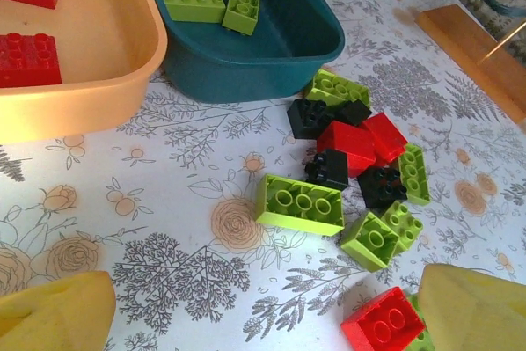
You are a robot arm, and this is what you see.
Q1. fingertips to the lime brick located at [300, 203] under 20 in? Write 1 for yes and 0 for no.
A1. 1

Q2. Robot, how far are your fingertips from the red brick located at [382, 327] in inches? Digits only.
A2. 6.7

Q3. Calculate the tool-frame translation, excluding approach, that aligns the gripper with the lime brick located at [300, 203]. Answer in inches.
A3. right by 1.1 / down by 2.9

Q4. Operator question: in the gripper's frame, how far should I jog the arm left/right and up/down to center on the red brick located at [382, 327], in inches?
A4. right by 3.1 / down by 4.9

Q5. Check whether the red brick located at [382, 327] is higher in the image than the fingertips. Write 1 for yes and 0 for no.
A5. 0

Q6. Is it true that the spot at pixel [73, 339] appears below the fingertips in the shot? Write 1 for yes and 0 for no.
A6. 1

